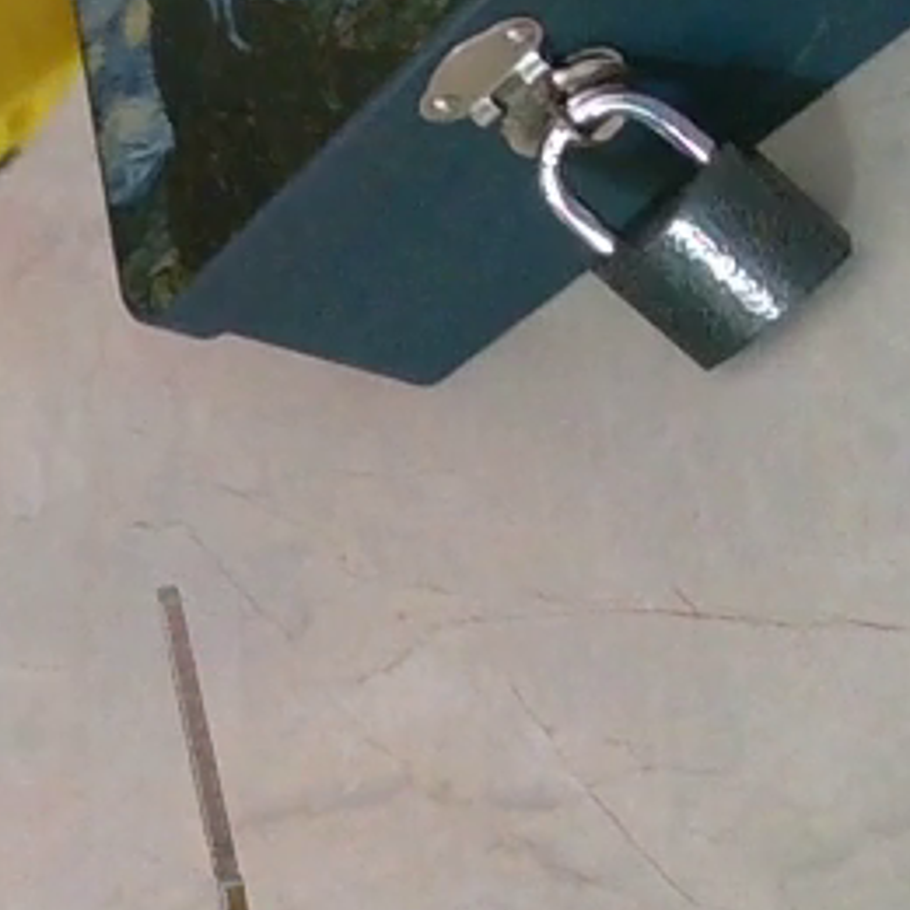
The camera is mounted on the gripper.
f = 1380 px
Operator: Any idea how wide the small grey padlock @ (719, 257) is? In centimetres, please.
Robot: 3 cm
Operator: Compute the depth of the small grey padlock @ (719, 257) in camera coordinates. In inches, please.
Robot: 9 in
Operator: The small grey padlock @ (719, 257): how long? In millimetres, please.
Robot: 49 mm
